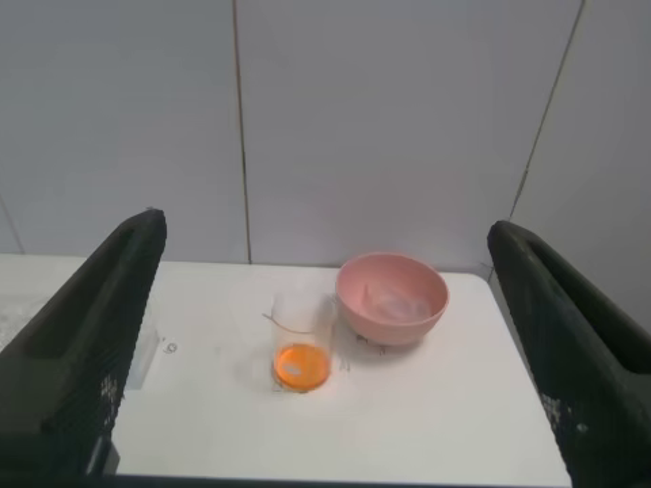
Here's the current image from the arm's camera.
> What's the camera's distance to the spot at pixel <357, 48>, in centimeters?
54.2 centimeters.
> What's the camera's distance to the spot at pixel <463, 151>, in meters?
0.625 meters.
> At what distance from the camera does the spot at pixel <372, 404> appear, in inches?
20.7 inches.
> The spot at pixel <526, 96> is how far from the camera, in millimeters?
582 millimeters.
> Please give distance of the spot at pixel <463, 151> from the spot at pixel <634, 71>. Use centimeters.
21.1 centimeters.
